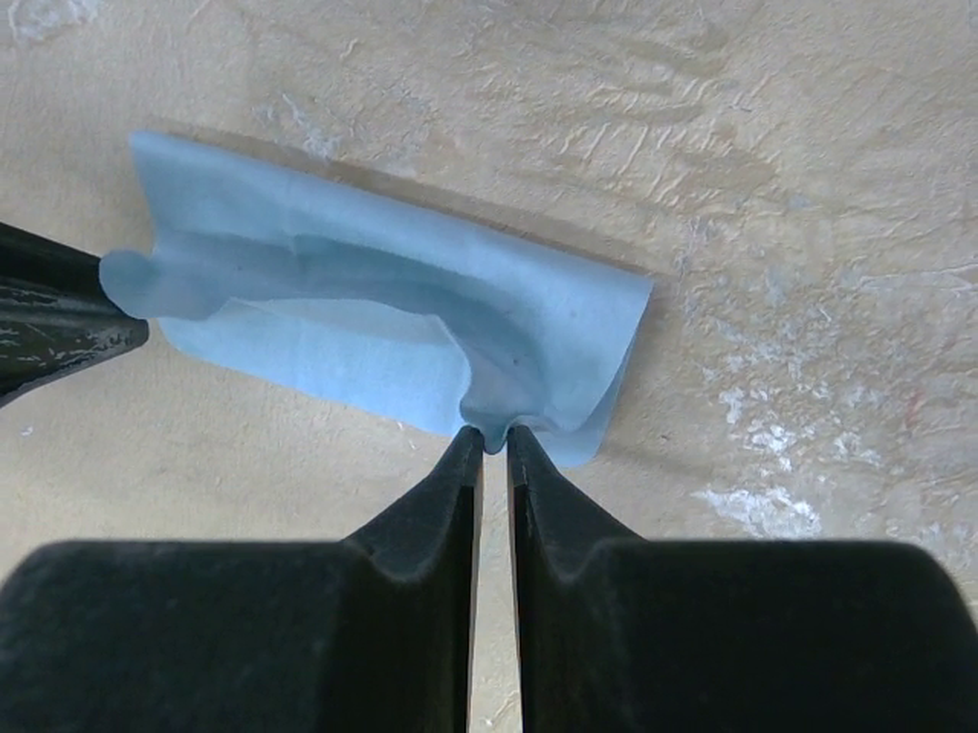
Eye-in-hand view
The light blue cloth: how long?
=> 137 mm
